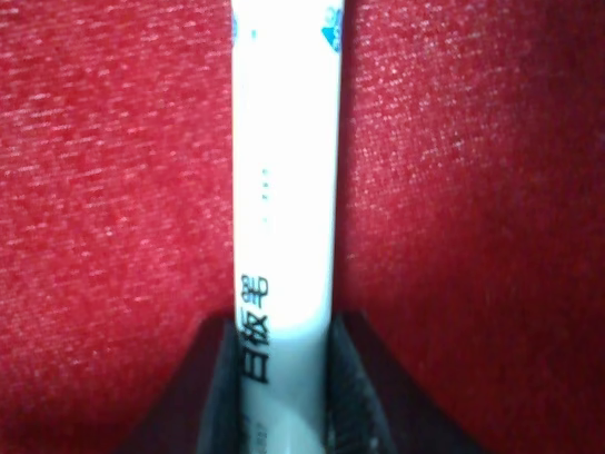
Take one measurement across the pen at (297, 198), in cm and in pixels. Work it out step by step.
Actual span ~ 1.5 cm
Edge pixels: (234, 198), (335, 198)
Span in the image = 335 - 234 = 101 px
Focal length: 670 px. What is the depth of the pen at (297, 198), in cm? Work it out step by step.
Depth = focal length * actual span / span in the image = 670 * 1.5 / 101 = 10.0 cm
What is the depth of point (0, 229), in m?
0.11
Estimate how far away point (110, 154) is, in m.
0.11
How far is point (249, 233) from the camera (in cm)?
10.0
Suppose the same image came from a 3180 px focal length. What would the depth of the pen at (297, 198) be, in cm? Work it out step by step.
Depth = focal length * actual span / span in the image = 3180 * 1.5 / 101 = 47.2 cm
